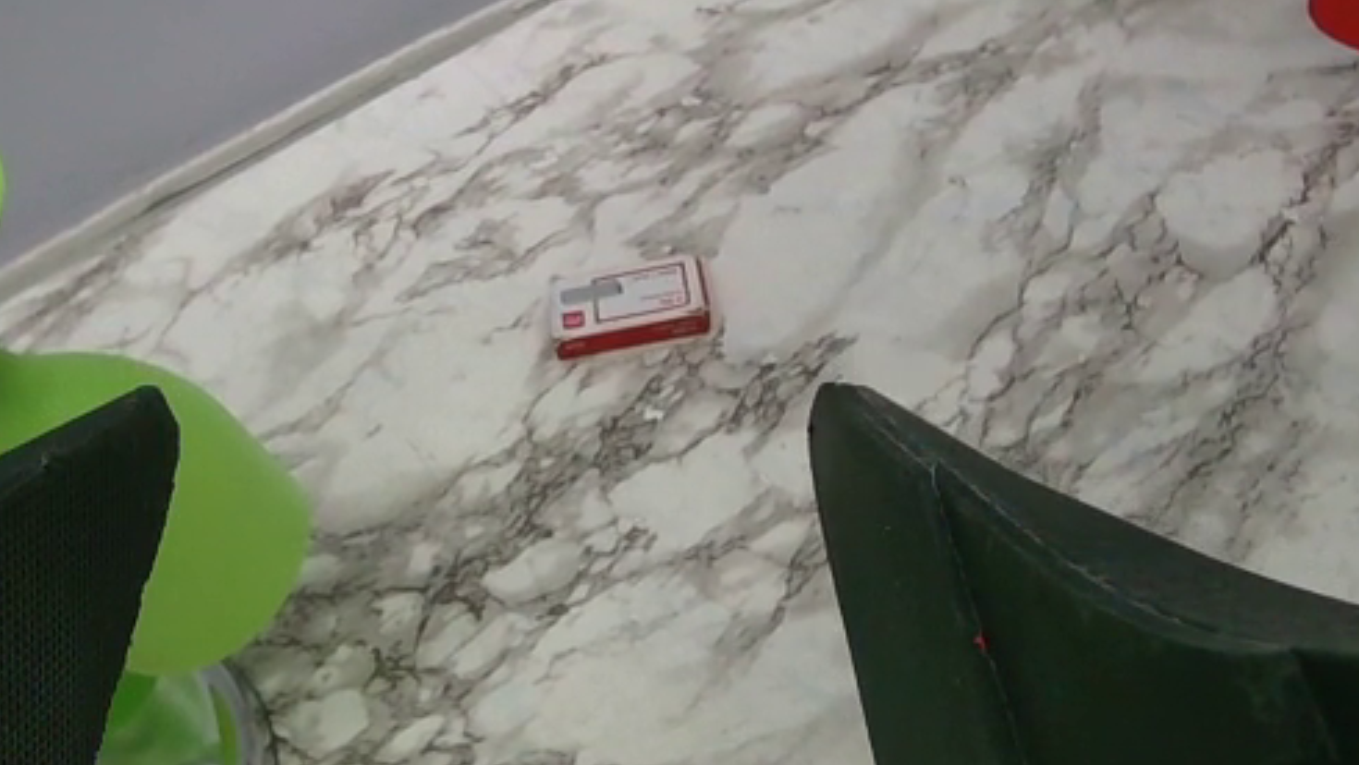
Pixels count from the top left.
[request] Camera distance of the small red-white box? [cm] No need to be exact.
[reply] 48
[request] Can u tell how long the small red-white box is
[cm] No need to be exact.
[reply] 7
